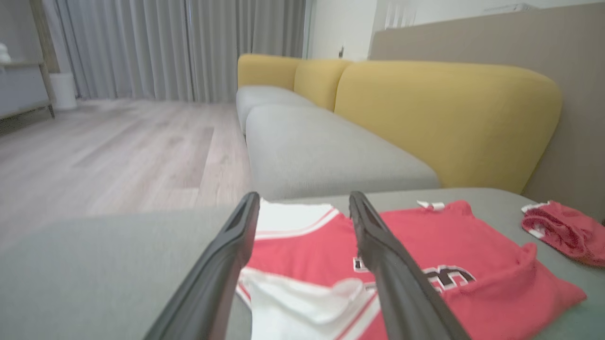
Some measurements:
Query: Which has more distance from the camera: pixel column 503, row 298 or pixel column 192, row 213?
Result: pixel column 192, row 213
Query: Pixel column 88, row 92: less than 670 centimeters from camera?
Result: yes
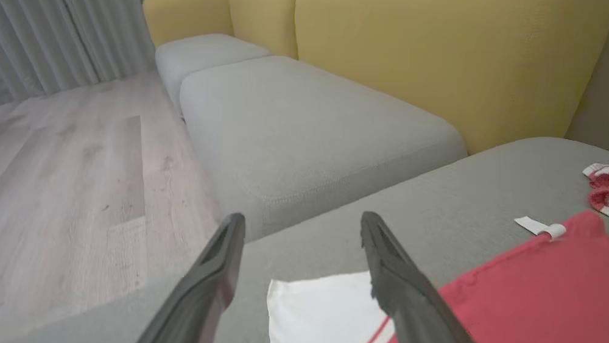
Query: Which has more distance from the camera: pixel column 119, row 184 or pixel column 170, row 21?
Result: pixel column 170, row 21
Query: Pixel column 21, row 29: less than 200 centimeters from camera?
Result: no
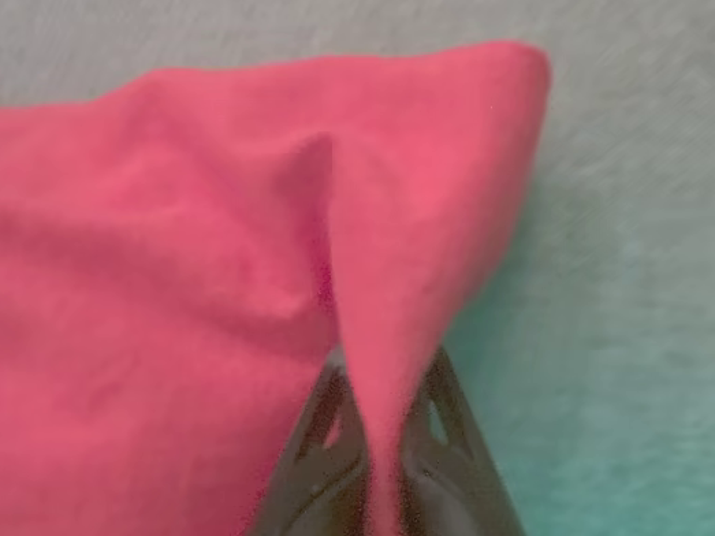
Query: Which has more distance from the camera: pixel column 0, row 105 or pixel column 633, row 182?
Result: pixel column 0, row 105
Query: Pixel column 589, row 168: less than 30 centimeters from camera?
Result: yes
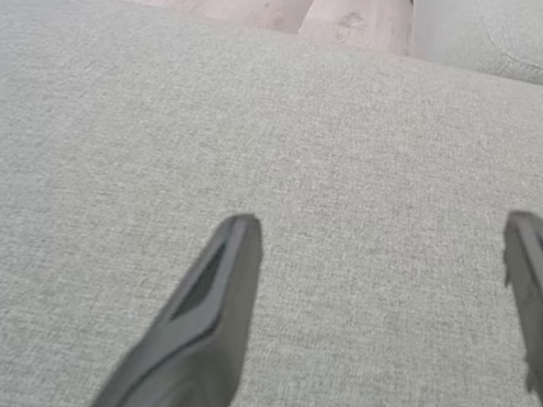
Query: Which has more distance from the camera: pixel column 435, row 48 or pixel column 140, row 174?
Result: pixel column 435, row 48
Query: Pixel column 440, row 60: less than 54 centimeters from camera?
Result: no
